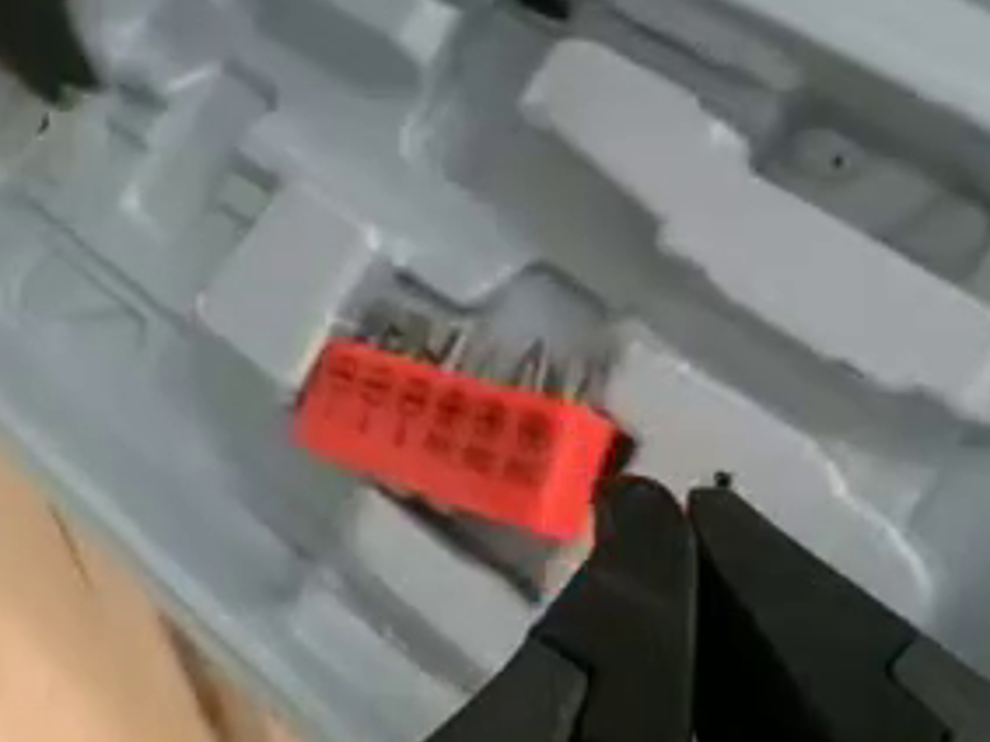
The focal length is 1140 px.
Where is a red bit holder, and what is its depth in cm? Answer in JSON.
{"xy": [474, 442], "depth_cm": 15.9}
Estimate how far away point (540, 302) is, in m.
0.171
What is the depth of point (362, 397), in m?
0.169
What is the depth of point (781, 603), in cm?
7.9
